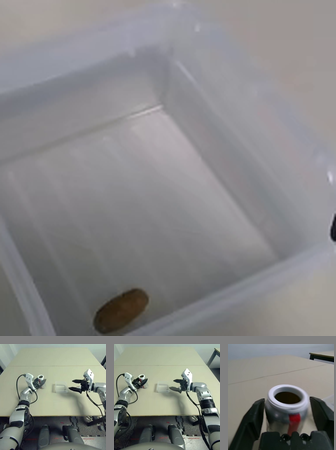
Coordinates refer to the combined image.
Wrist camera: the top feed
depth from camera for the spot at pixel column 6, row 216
0.248m.
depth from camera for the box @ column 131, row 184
0.264m.
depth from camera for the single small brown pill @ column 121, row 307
0.220m.
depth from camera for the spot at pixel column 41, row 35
0.324m.
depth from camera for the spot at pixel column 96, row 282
0.233m.
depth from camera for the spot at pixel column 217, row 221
0.256m.
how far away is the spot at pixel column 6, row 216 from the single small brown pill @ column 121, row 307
0.059m.
